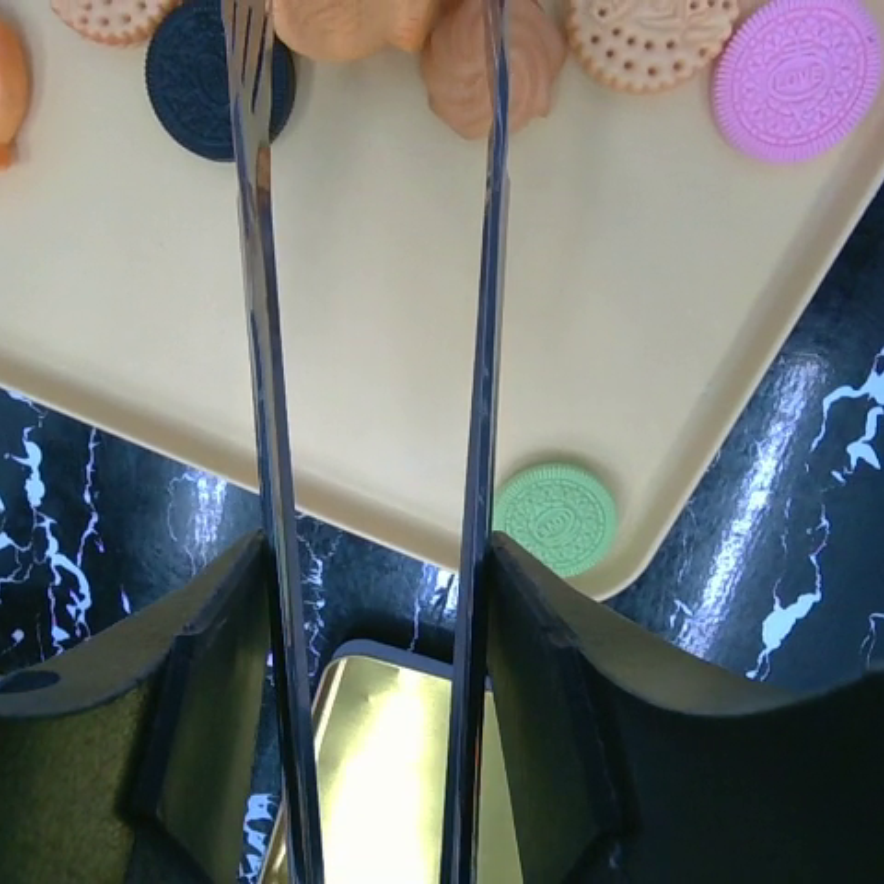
Q1. Suppose the camera were aimed squarely at the pink cookie near x=800, y=74. Which way, right or left, should it pan to center the tan cookie near x=636, y=45?
A1. Left.

Q2. Someone sees this photo reflected in a mirror. Which half, left or right, should they look at to find the pink cookie near x=800, y=74?
A2. Left.

Q3. Would cropping away the left half of this picture keep the part of the tray near x=78, y=280 in view?
A3. No.

